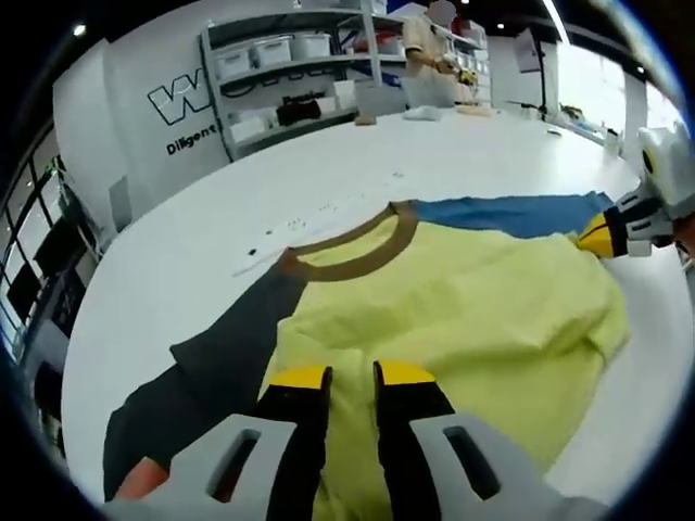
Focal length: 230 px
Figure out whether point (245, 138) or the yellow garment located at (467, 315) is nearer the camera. yellow garment located at (467, 315)
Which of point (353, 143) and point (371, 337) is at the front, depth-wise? point (371, 337)
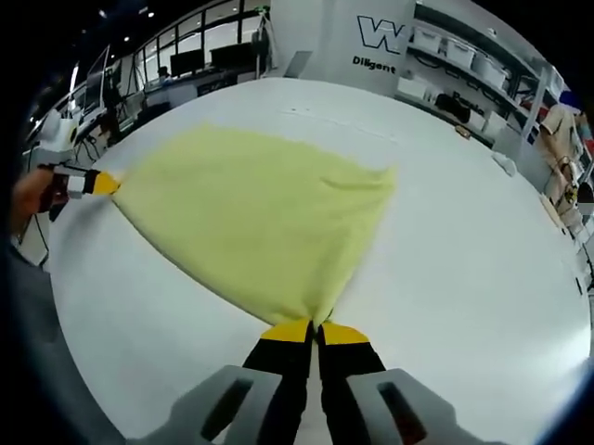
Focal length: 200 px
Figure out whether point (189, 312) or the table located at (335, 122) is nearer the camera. point (189, 312)
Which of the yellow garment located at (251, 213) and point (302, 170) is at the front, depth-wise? yellow garment located at (251, 213)
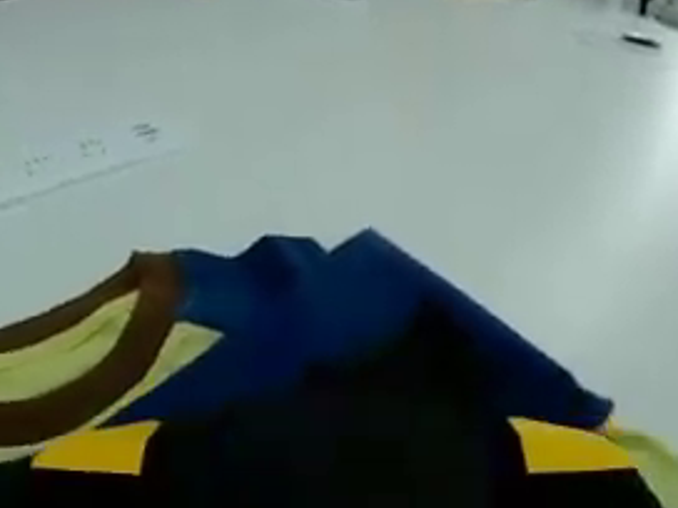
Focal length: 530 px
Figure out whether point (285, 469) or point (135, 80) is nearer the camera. point (285, 469)
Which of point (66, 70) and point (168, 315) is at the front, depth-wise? point (168, 315)
